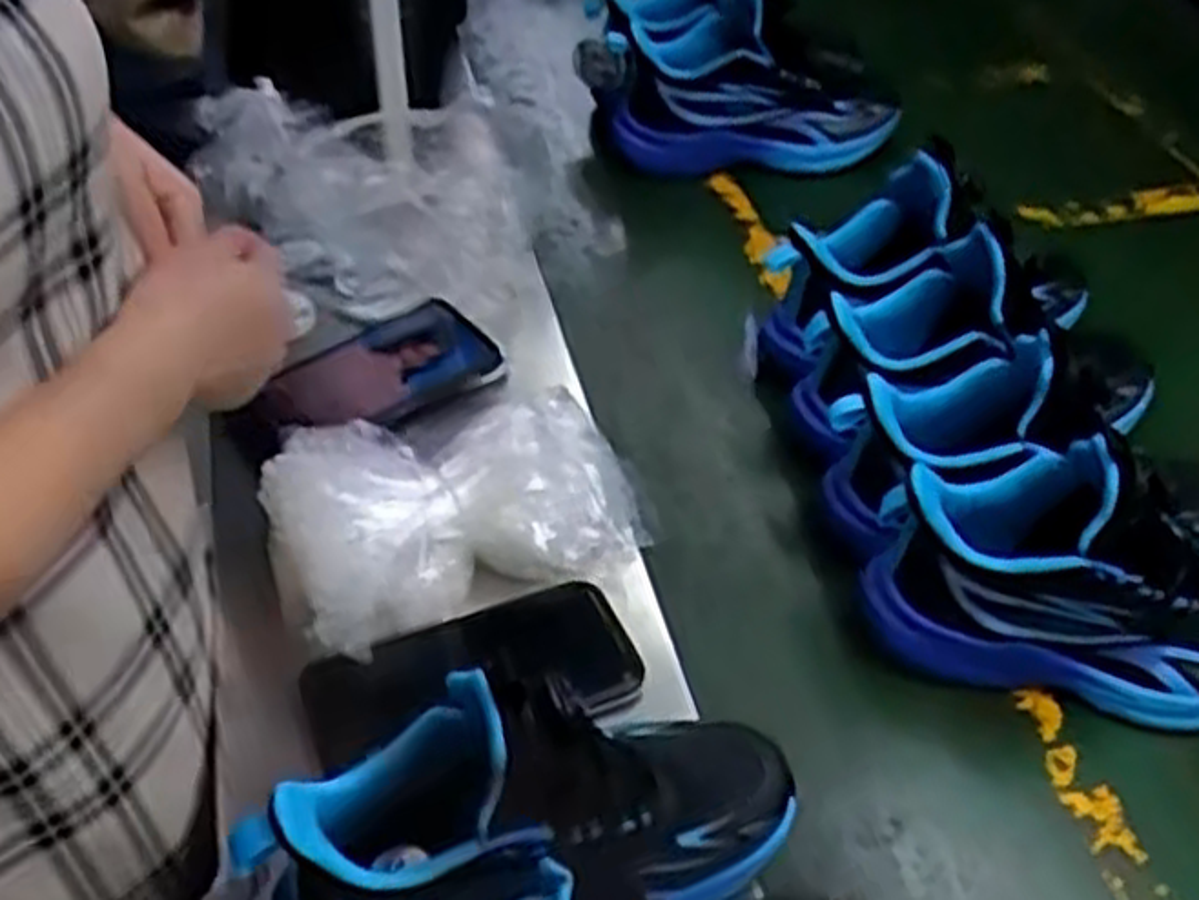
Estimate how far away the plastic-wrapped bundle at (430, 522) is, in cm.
69.5
